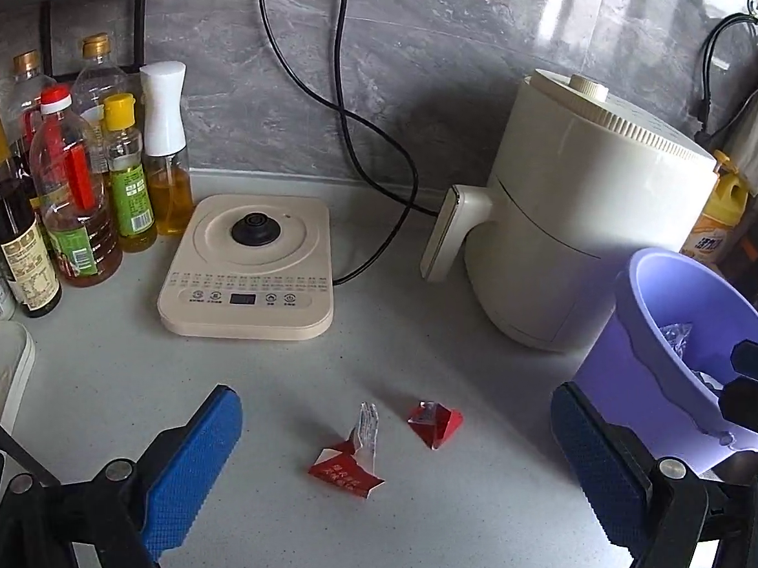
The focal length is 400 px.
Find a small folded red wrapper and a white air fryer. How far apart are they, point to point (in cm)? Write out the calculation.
Small folded red wrapper: at (435, 423), depth ≈ 31.4 cm
White air fryer: at (589, 212), depth ≈ 29.5 cm
Offset across the image ≈ 21.5 cm
Depth offset = 31.4 - 29.5 = 1.9 cm
Distance = sqrt(offset across the image^2 + depth offset^2) = sqrt(21.5^2 + 1.9^2) = 21.6 cm
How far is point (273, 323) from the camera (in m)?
0.335
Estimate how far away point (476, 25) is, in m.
0.385
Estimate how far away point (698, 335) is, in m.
0.304
